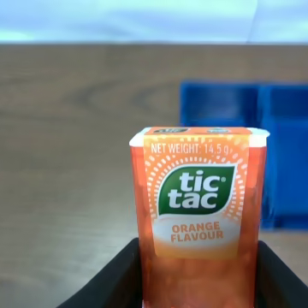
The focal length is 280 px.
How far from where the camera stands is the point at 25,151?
41.1 cm

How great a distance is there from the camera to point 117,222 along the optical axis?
366 millimetres

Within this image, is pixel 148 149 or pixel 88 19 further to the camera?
pixel 88 19

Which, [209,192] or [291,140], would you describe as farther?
[291,140]

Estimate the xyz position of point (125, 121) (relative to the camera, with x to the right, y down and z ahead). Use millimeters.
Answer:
(-39, -47, 409)

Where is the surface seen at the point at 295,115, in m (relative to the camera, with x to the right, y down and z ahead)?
(0.199, -0.054, 0.367)

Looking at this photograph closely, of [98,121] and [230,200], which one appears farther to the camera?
[98,121]

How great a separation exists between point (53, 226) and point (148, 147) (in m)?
0.34

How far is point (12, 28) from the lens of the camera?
0.44 m

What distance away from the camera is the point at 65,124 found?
16.46 inches

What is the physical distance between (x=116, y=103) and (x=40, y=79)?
12.5cm

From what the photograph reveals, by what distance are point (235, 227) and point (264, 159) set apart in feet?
0.07

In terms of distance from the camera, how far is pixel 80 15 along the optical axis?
1.305 feet

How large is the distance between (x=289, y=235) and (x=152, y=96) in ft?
0.89

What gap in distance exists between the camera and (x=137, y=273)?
8.0cm

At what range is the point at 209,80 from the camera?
0.41 m

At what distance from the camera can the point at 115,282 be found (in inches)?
2.72
